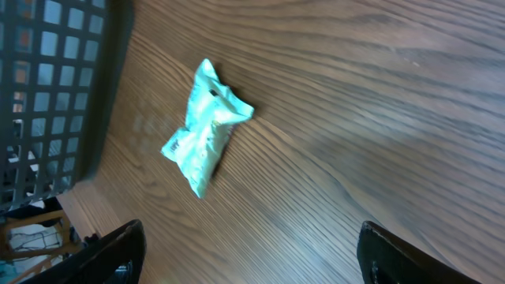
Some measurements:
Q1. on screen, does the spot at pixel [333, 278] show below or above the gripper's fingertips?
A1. The spot at pixel [333, 278] appears below the gripper's fingertips in the 2D image.

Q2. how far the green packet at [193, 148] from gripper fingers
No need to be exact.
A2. Around 18 centimetres to the green packet at [193, 148].

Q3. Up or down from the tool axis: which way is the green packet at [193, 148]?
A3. You'd move down.

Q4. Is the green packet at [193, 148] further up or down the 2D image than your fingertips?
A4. In the 2D image, the green packet at [193, 148] appears further up.

